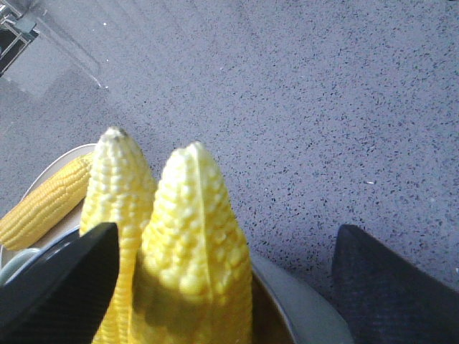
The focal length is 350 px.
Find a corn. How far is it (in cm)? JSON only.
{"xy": [51, 201], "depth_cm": 41.4}
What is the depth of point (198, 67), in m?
0.480
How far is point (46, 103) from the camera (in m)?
0.684
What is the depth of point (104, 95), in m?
0.580
